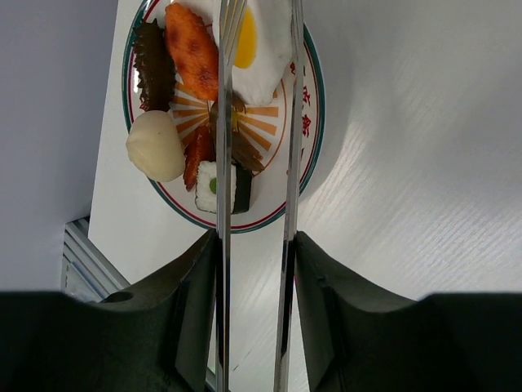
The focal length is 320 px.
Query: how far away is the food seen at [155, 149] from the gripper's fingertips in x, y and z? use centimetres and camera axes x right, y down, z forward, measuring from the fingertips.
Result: [-8.0, -5.8, 9.5]
